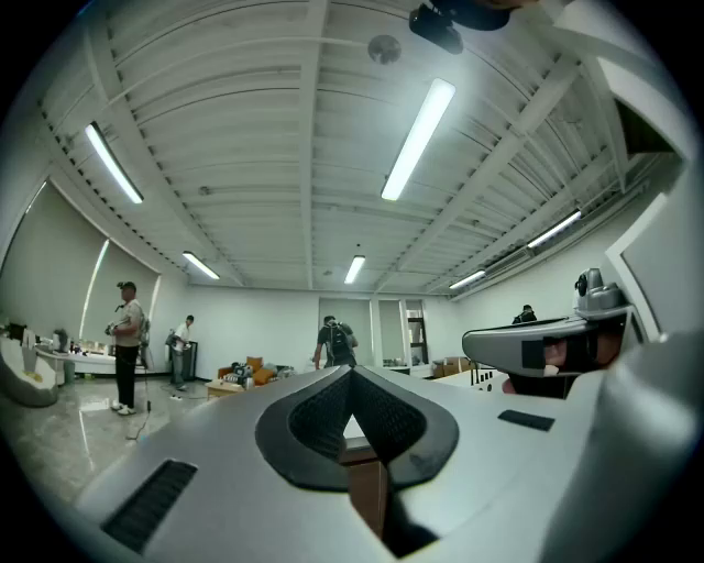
Prompt: 2.4 ft: is point column 427, row 150 farther than that from the camera? Return a boolean.
Response: True

Prompt: Tell me: point column 384, row 310 or point column 218, row 222, which is nearer the camera?
Response: point column 218, row 222

Prompt: Distance from point column 481, row 307 to point column 283, row 339, in feet? Number only.
Response: 20.2

Prompt: Depth reading at point column 391, row 362, in feet? Number only.
Response: 14.9

Prompt: What is the distance between the camera and point column 444, row 282, in feet? Number only.
Response: 14.1

Prompt: Of the two, point column 481, row 307 and point column 283, row 339, which one is farther back?
Response: point column 481, row 307

